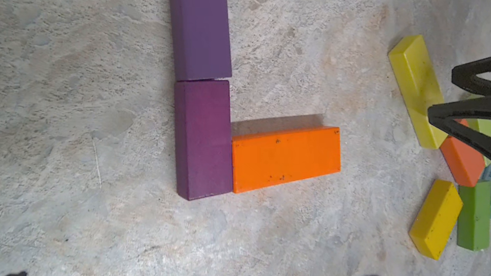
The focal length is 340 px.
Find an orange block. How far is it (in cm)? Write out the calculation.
Pixel: (282, 157)
Edges: (282, 131), (289, 181)
Size in pixels = sqrt((289 - 282)**2 + (181 - 131)**2) = 50 px
Physical size ~ 2.9 cm
Depth = focal length * physical size / size in pixels = 340 * 2.9 / 50 = 19.7 cm
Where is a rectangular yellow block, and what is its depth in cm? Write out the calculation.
Pixel: (409, 56)
Edges: (403, 39), (439, 146)
Size in pixels = sqrt((439 - 403)**2 + (146 - 39)**2) = 113 px
Physical size ~ 9.1 cm
Depth = focal length * physical size / size in pixels = 340 * 9.1 / 113 = 27.4 cm
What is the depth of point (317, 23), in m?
0.238
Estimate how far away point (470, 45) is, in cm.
33.7
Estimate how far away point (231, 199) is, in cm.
20.5
